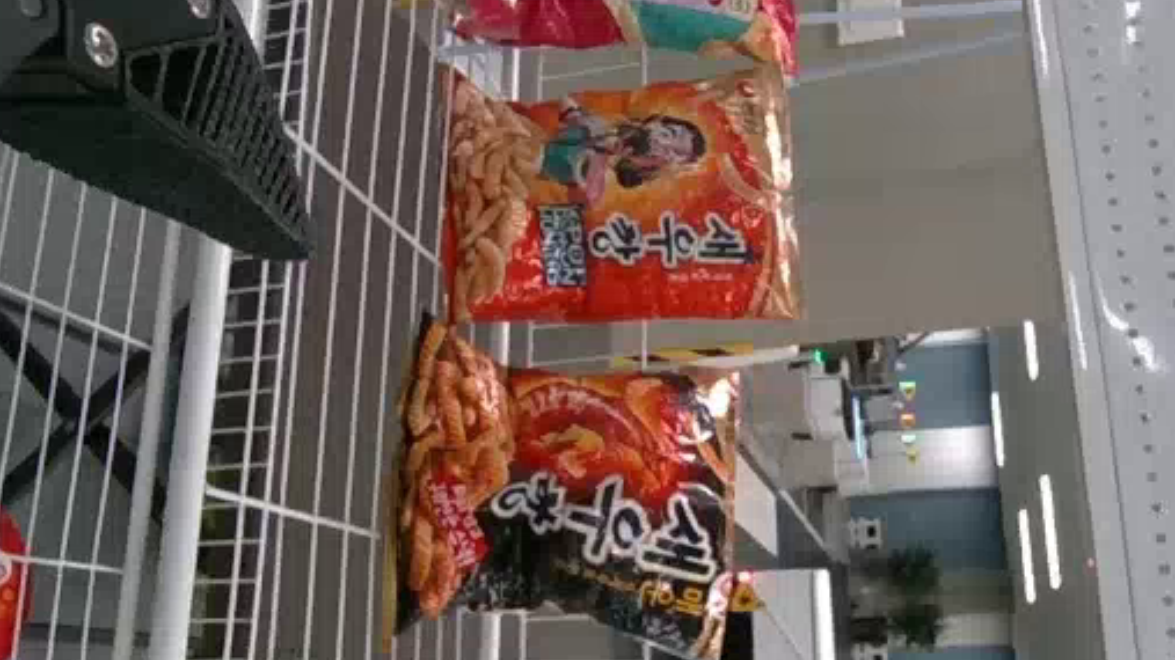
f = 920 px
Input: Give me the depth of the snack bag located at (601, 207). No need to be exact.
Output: 0.53 metres
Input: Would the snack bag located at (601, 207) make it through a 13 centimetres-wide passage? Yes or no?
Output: No
